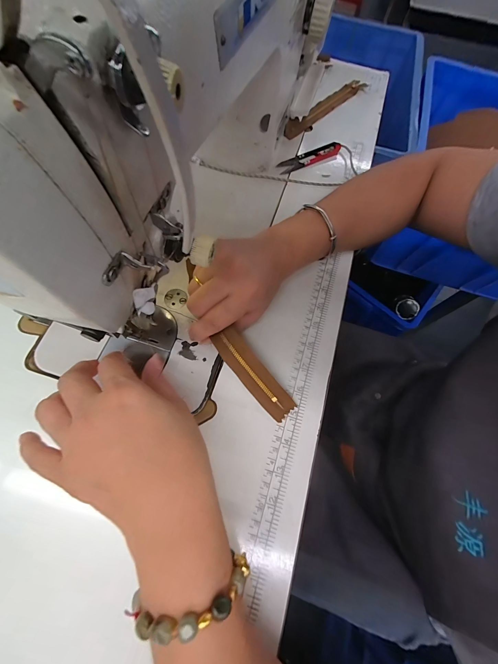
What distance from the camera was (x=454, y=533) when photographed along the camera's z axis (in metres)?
0.190

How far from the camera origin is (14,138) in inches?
3.11

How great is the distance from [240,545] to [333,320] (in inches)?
9.09

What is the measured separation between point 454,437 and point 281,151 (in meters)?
0.410

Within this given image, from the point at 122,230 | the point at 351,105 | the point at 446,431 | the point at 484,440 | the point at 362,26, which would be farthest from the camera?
the point at 362,26

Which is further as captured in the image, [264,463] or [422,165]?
[422,165]

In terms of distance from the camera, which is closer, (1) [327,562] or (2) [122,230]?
(2) [122,230]

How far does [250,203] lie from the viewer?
359 millimetres

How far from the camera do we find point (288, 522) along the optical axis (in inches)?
8.97

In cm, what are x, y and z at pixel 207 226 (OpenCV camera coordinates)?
(-5.4, -13.7, 34.6)

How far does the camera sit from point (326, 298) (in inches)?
12.29

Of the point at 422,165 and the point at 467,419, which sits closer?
the point at 467,419

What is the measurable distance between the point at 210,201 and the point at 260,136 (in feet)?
0.320

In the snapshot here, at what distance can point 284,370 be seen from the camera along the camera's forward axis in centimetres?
27.7

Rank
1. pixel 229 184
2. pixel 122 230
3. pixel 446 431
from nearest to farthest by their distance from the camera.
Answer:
pixel 122 230
pixel 446 431
pixel 229 184

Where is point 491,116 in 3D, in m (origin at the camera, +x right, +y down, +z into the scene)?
(0.574, -0.510, 0.632)

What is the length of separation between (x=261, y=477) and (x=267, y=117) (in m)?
0.383

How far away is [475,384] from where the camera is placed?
23.3 cm

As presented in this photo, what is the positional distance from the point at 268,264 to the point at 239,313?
0.182 feet

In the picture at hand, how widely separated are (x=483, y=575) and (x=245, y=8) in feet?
1.262

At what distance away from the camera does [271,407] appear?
0.855 feet

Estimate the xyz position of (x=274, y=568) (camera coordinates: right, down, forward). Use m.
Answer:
(0.020, 0.192, 0.216)

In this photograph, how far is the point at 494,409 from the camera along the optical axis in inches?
8.34
